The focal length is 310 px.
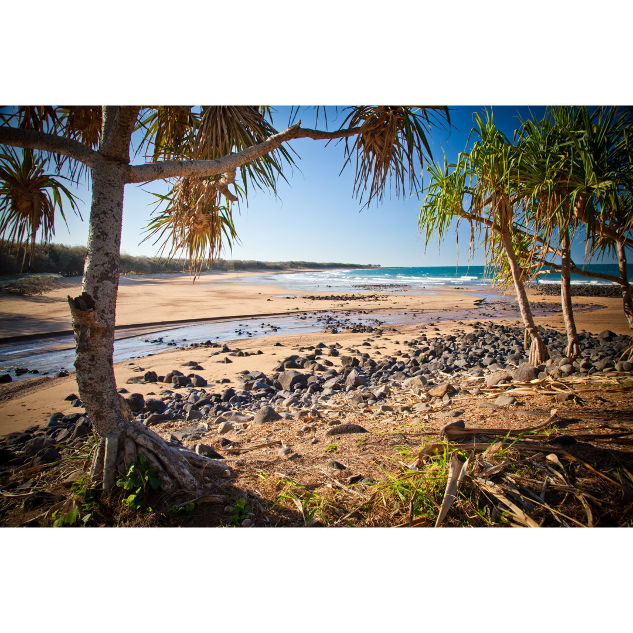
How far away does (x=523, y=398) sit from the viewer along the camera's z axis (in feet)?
10.1

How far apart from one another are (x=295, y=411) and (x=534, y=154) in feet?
12.9

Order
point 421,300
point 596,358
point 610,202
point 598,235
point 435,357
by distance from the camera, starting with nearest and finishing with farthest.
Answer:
point 610,202, point 598,235, point 596,358, point 435,357, point 421,300

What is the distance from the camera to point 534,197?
332 cm

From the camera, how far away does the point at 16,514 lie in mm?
1626

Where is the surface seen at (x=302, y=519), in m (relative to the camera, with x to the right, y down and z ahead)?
(-0.08, 1.09, 1.64)

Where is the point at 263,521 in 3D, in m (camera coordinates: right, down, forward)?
(-0.29, 1.11, 1.64)

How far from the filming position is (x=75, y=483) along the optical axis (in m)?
1.68

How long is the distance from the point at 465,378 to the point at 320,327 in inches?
223

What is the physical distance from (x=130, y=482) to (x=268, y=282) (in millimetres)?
23675

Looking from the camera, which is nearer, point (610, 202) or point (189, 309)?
point (610, 202)

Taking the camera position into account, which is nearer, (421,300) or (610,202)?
(610,202)

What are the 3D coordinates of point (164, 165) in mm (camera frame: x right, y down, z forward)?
(-888, -884, 1788)

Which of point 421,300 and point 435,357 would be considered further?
point 421,300

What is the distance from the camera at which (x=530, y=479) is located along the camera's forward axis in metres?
1.69

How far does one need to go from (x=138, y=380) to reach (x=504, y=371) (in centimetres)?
565

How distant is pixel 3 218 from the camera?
219 cm

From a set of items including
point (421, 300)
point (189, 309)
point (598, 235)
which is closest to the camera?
point (598, 235)

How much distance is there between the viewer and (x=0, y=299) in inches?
123

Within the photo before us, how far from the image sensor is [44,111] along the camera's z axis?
2137 mm

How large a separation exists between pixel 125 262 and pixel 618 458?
13294mm

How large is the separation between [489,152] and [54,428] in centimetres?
574

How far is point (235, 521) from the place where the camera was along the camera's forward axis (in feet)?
5.31
